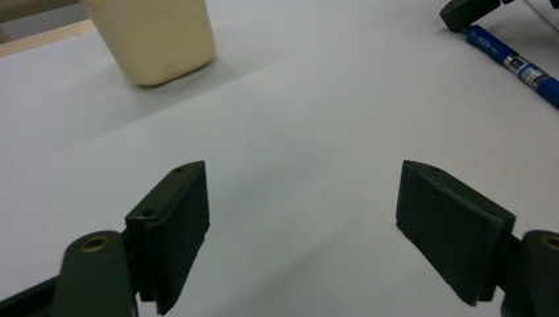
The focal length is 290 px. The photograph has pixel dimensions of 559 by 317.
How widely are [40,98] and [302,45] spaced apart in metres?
0.242

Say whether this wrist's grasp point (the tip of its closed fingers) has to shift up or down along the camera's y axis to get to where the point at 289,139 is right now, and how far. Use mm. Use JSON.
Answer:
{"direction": "up", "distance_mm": 21}

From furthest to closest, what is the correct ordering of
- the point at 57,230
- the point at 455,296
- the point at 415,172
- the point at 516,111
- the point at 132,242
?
1. the point at 516,111
2. the point at 57,230
3. the point at 455,296
4. the point at 415,172
5. the point at 132,242

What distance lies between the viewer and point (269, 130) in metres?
0.206

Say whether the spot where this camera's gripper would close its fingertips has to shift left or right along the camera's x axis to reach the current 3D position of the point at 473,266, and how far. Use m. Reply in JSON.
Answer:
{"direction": "right", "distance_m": 0.039}

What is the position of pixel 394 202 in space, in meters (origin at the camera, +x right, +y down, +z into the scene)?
(0.066, 0.025, 0.163)

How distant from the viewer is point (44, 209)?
17.6 cm

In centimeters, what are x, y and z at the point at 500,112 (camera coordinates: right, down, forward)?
(15.7, -3.3, 20.2)

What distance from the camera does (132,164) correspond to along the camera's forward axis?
0.194 meters

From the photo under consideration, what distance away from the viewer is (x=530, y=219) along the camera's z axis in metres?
0.151

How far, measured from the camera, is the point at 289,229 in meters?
0.157

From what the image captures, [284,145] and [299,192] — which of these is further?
[284,145]

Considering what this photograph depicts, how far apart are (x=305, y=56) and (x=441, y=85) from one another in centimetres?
11.6

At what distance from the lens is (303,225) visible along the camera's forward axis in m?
0.158

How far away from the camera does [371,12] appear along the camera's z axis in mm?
308

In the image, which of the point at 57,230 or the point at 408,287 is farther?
the point at 57,230

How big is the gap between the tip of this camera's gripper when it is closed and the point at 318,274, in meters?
0.057

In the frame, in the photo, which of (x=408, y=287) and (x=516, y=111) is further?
(x=516, y=111)

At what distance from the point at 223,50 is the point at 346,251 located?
0.721 feet

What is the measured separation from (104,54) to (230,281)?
0.895ft

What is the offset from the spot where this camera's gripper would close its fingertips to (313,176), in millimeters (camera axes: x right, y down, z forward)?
(12, 3, 65)

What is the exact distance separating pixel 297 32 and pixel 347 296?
0.821 feet

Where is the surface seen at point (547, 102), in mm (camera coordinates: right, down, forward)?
(193, -41, 204)

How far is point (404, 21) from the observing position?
29.1 centimetres

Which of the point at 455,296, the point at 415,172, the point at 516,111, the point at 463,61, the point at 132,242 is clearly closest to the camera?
the point at 132,242

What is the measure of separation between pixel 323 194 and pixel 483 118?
130mm

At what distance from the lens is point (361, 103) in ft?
0.714
